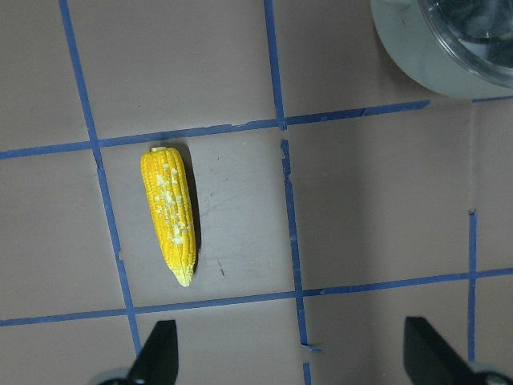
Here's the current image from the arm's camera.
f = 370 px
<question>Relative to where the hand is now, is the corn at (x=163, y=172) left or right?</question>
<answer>Left.</answer>
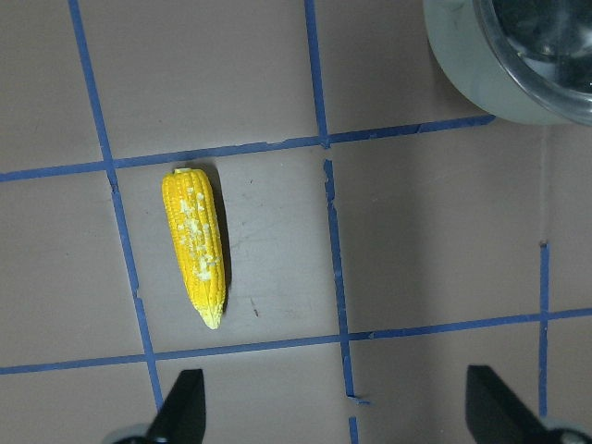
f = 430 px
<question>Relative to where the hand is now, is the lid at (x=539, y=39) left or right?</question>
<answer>Right.</answer>
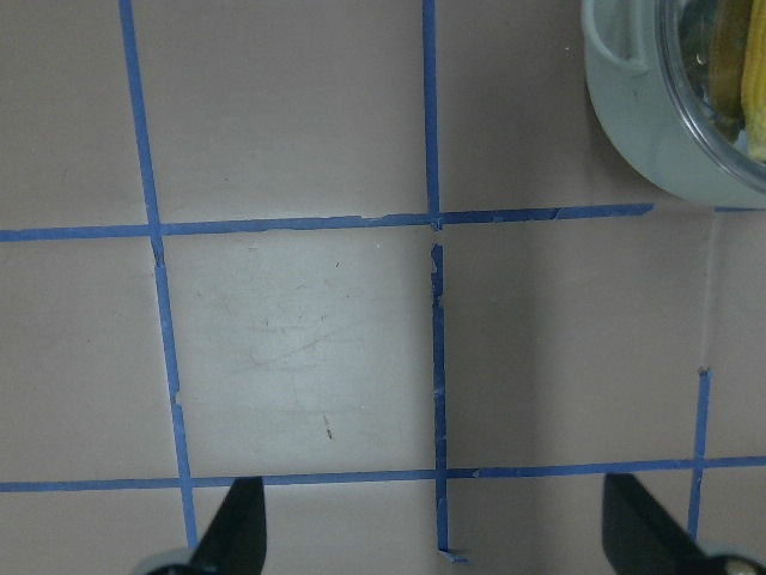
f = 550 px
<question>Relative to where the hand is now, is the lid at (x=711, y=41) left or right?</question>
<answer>Right.</answer>
